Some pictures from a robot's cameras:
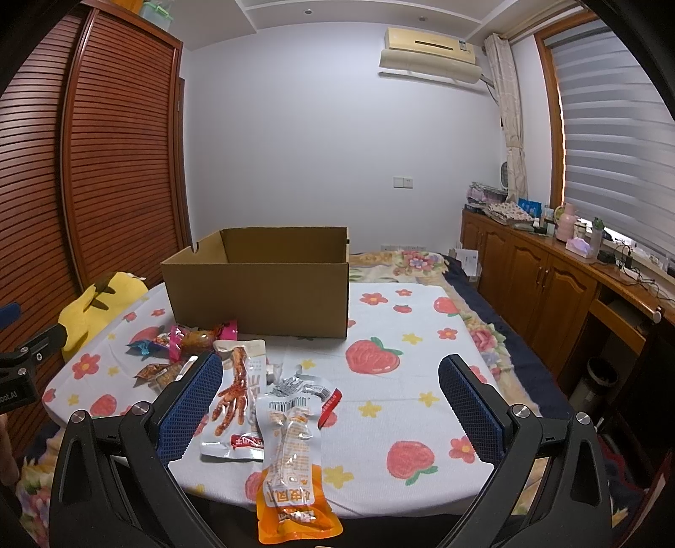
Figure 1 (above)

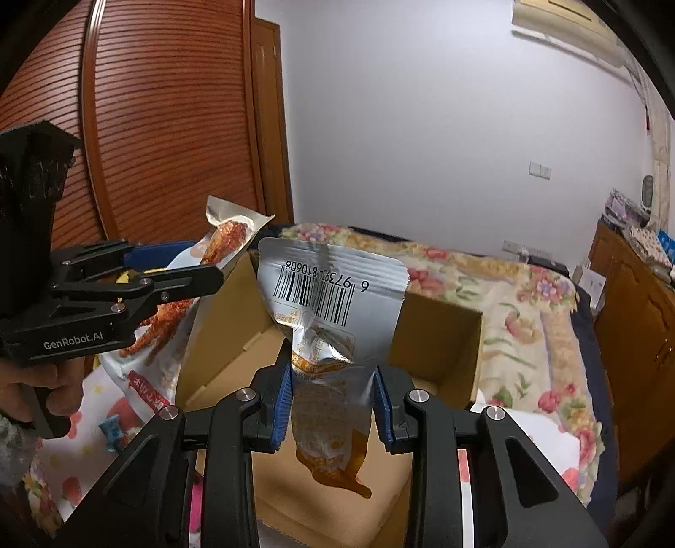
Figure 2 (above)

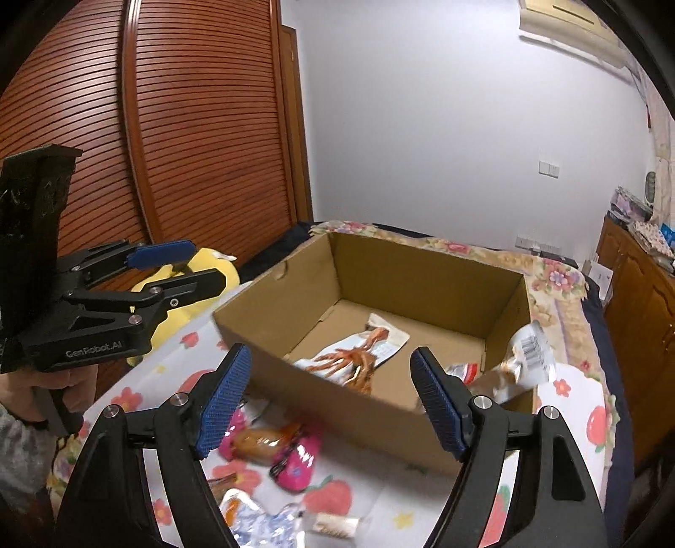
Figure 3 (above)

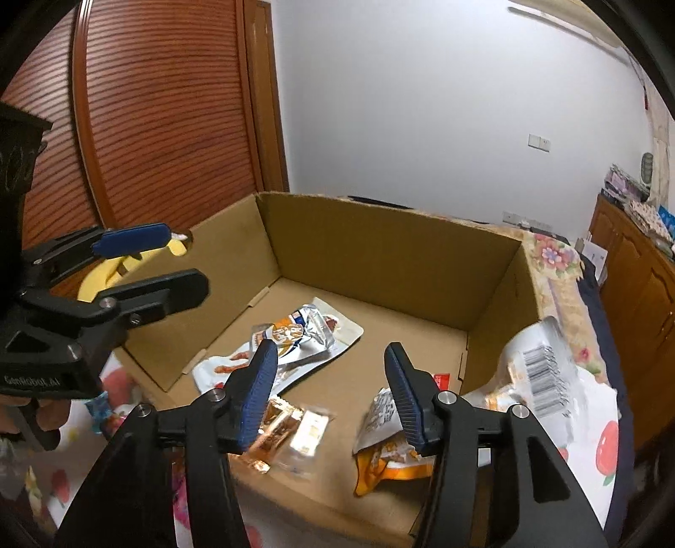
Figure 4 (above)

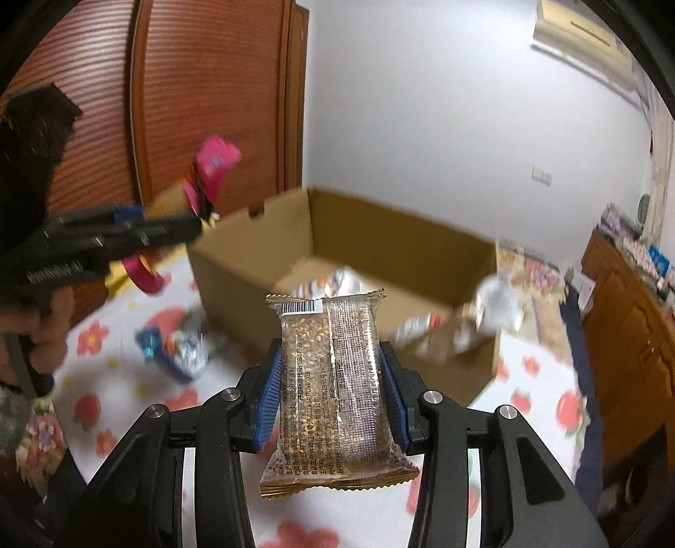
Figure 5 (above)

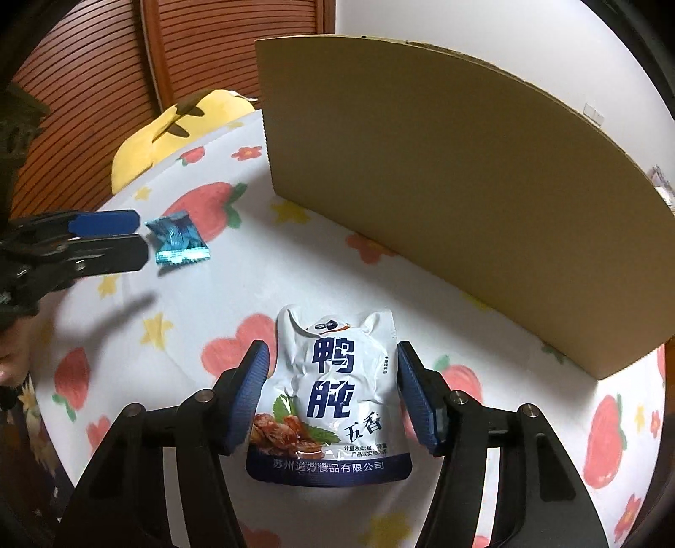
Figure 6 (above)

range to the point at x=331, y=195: 159 mm.
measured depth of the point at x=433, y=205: 118 mm.
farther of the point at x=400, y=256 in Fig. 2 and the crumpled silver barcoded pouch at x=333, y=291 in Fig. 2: The point at x=400, y=256 in Fig. 2.
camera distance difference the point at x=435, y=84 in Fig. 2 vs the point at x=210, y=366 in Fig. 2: 936 mm.
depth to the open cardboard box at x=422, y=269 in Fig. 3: 352 mm.
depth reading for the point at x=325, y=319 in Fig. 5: 117 mm.
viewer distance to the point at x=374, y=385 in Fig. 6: 101 mm.
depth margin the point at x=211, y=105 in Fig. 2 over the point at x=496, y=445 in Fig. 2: 689 mm.
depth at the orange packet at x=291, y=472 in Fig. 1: 175 mm.
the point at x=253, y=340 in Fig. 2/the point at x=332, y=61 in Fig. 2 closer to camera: The point at x=253, y=340 in Fig. 2.
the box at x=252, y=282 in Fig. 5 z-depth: 203 mm.
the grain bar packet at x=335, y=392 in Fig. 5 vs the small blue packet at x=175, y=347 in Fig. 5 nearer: The grain bar packet.
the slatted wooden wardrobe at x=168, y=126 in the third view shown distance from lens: 580 mm.
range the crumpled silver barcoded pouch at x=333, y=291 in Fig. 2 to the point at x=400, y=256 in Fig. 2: 1051 mm.
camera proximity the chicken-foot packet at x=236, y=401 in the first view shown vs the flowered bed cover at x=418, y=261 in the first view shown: The chicken-foot packet.
